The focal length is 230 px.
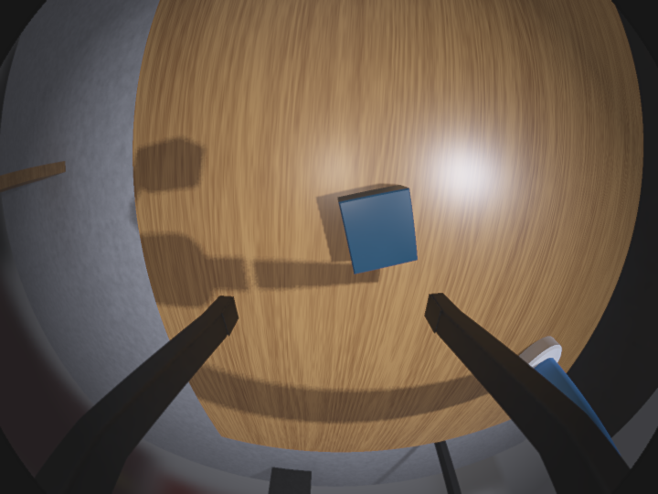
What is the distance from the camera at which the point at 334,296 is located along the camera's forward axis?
146 millimetres

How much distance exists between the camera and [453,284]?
0.470 feet

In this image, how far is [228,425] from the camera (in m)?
0.22

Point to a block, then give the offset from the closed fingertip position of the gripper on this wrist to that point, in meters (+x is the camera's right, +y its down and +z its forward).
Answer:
[379,228], offset (0.024, -0.038, 0.007)

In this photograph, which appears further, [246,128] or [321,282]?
[321,282]

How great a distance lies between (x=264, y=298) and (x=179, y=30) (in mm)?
195

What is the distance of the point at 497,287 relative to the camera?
5.70 inches

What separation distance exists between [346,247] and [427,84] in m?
0.11

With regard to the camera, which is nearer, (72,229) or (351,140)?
(351,140)

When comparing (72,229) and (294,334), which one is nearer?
(294,334)

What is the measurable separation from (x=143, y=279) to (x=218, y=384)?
47.47 inches

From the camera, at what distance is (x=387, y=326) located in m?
0.15

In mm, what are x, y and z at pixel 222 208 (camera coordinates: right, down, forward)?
(-62, -23, 126)

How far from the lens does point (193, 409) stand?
4.763ft

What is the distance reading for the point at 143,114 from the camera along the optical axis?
102 mm

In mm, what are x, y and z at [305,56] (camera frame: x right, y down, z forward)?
(-13, -102, 96)

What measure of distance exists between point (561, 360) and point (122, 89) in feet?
5.63

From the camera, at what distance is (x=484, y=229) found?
5.08 inches
